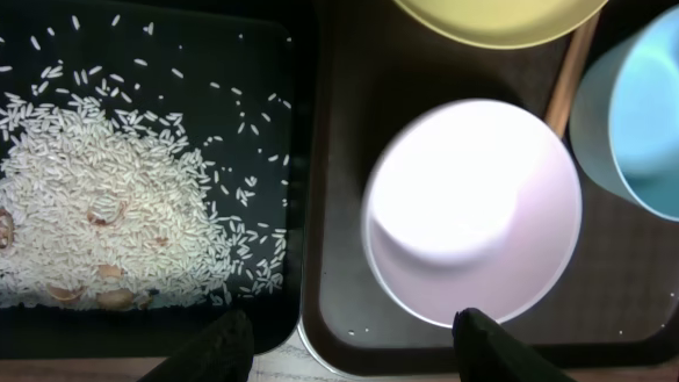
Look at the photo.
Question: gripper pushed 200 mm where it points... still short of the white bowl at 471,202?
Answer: no

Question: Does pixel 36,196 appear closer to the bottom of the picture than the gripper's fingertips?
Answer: no

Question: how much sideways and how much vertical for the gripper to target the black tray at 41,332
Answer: 160 mm left, 77 mm down

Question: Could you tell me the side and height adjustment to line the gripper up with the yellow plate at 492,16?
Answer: 86 mm right, 70 mm up

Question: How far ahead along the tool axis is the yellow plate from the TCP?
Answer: about 180 mm

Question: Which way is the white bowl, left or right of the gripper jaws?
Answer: right

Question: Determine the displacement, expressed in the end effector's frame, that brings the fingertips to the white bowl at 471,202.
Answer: 77 mm right, 36 mm down, 140 mm forward

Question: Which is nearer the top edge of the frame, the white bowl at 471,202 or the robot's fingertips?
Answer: the white bowl at 471,202

